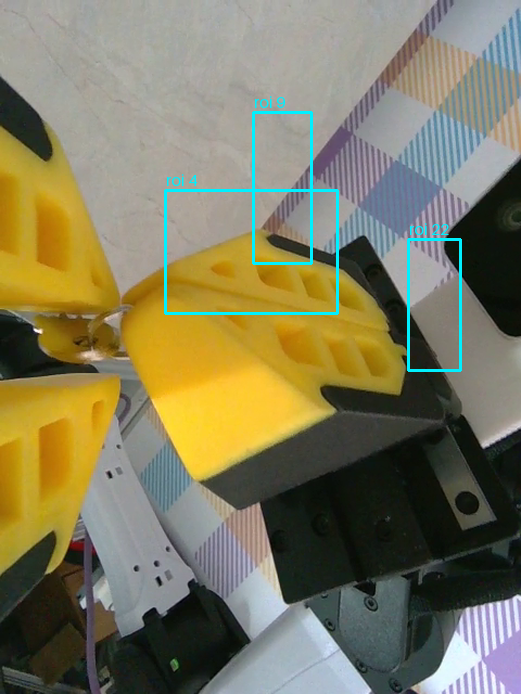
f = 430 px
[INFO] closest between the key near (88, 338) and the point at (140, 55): The key near (88, 338)
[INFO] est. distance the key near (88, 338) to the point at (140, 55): 40.0 centimeters
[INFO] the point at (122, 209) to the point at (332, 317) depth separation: 37.5 centimeters
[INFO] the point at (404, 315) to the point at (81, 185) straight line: 39.6 centimeters
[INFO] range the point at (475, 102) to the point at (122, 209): 52.0 centimeters
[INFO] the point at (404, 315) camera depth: 13.4 centimeters
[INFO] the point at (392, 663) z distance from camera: 18.2 centimeters
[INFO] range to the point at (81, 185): 42.5 centimeters
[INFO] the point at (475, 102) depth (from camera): 60.4 centimeters
